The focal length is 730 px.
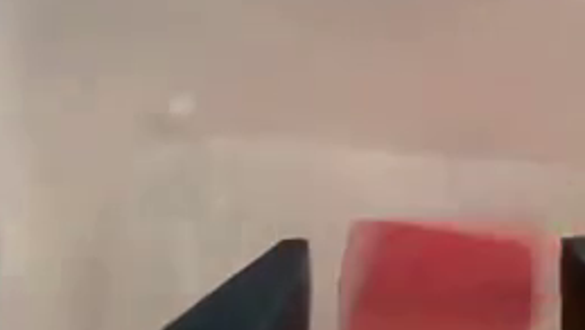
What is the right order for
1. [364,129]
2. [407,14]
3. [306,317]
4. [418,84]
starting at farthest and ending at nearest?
[364,129] → [418,84] → [407,14] → [306,317]

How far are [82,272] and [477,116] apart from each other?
0.307 ft

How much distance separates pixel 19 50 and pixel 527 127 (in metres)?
0.107

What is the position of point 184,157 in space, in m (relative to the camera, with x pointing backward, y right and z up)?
(-0.179, -0.025, 0.002)

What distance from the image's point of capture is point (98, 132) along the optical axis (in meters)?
0.158

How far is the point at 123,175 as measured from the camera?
6.97 inches

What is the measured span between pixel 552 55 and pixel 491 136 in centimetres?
3.9

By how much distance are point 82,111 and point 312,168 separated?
0.057m

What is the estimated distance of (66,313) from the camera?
16.3 cm

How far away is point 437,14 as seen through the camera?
0.124 metres

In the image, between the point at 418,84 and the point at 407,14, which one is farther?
the point at 418,84

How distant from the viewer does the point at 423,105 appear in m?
0.157

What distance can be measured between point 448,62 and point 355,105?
0.027 m

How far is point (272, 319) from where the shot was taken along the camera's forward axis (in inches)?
3.13

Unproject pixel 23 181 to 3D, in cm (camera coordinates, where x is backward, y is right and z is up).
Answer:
(-13.3, -4.6, -0.3)

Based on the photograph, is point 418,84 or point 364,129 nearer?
point 418,84

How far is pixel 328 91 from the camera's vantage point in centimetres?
15.5

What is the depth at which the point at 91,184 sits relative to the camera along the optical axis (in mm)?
166

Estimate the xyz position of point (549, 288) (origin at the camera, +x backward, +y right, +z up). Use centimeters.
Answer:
(-17.3, 6.3, -3.0)

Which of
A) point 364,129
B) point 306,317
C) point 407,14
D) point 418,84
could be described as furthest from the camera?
point 364,129

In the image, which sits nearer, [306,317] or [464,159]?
[306,317]

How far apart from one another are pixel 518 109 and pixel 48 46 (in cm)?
9.4

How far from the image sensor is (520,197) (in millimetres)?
180
